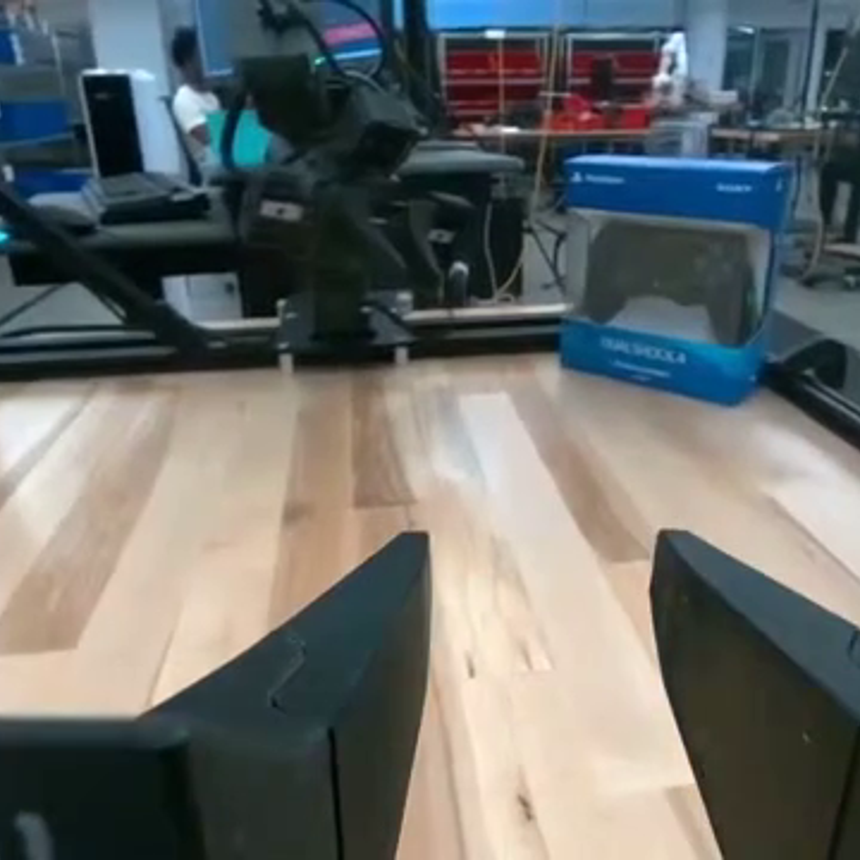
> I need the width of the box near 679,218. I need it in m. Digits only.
0.180
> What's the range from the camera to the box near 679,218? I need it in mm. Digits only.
622
